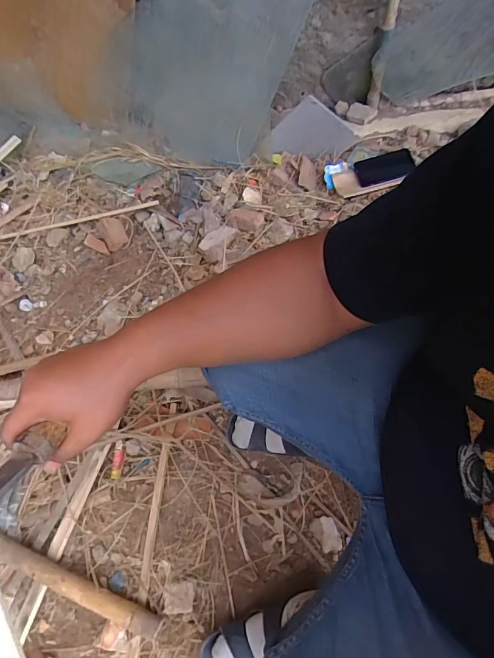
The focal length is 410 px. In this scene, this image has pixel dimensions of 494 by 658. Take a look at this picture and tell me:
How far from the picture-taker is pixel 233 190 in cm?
106.3

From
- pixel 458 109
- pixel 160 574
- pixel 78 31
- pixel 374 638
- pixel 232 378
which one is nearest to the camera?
pixel 374 638

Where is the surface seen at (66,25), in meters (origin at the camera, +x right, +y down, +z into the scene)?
(-0.401, -0.676, 0.907)

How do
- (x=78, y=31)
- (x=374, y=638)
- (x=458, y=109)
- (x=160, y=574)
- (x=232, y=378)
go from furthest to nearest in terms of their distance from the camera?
(x=458, y=109), (x=78, y=31), (x=160, y=574), (x=232, y=378), (x=374, y=638)

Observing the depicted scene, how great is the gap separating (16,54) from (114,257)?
50.6 cm

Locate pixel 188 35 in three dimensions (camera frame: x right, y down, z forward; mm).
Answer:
(-135, -682, 946)

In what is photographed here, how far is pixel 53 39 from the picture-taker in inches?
36.56

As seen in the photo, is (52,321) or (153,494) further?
(52,321)

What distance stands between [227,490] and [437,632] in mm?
465

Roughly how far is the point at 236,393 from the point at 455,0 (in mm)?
962

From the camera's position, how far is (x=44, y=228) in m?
1.020

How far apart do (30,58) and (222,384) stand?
3.182 feet

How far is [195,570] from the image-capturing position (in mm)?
712

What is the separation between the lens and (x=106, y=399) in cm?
36.0

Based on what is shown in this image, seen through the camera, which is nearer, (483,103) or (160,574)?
(160,574)

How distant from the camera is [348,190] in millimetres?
1024

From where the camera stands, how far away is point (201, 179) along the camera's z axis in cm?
107.1

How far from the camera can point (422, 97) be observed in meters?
1.051

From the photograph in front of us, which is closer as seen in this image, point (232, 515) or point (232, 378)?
point (232, 378)

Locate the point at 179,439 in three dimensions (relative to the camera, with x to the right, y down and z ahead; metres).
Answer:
(-0.134, 0.218, 0.803)

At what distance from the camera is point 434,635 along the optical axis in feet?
1.161

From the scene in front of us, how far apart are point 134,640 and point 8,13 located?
1.254m

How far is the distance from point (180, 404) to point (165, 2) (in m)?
0.864
